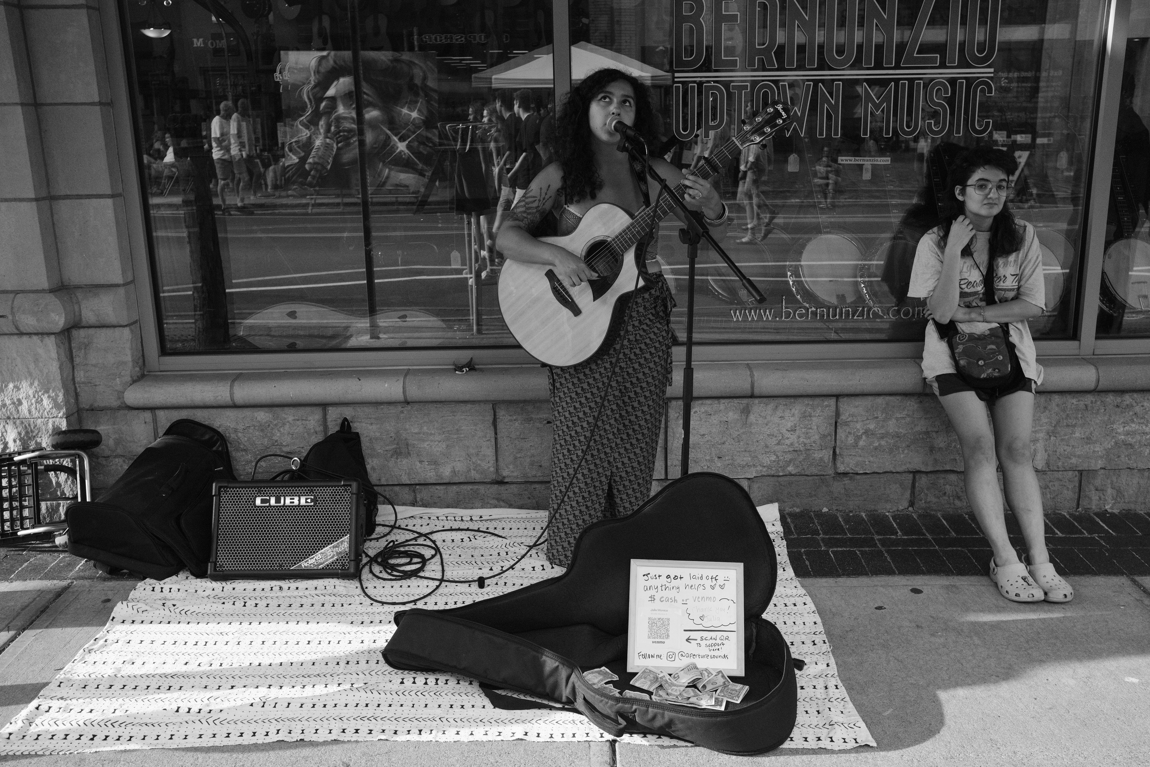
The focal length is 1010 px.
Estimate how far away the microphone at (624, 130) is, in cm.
315.0
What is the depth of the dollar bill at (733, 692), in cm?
280.5
